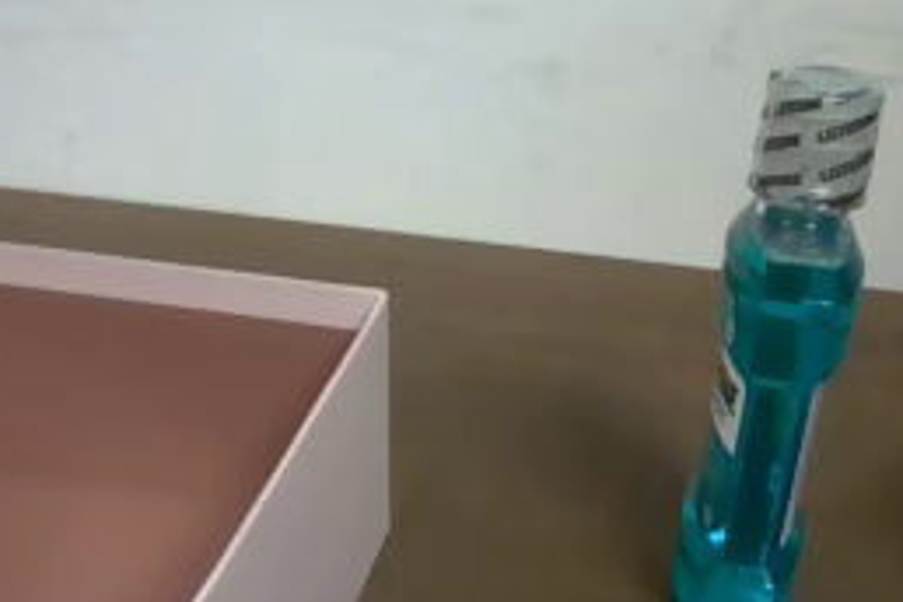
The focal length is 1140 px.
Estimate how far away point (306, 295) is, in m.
0.357
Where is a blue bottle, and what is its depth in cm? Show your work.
Location: (789, 250)
Endpoints: (723, 348), (837, 367)
Span in the image = sqrt((837 - 723)**2 + (367 - 348)**2) = 116 px
Actual span ~ 3.2 cm
Distance = focal length * actual span / span in the image = 1140 * 3.2 / 116 = 31.4 cm
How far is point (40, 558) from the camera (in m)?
0.372
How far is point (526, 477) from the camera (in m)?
0.437
